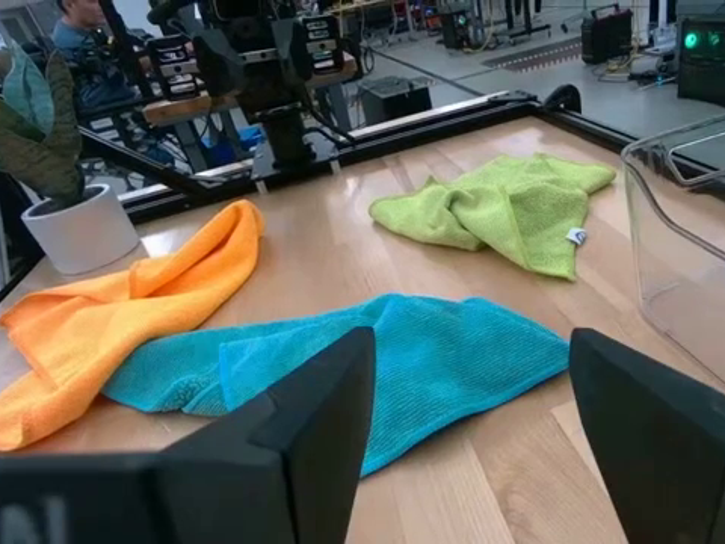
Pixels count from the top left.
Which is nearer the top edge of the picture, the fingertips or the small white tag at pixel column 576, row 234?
the small white tag at pixel column 576, row 234
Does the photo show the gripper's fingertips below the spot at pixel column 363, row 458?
no
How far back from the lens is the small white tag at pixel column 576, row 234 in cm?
41.9
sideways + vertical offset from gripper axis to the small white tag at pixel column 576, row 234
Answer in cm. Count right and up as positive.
(+10.8, -6.1)
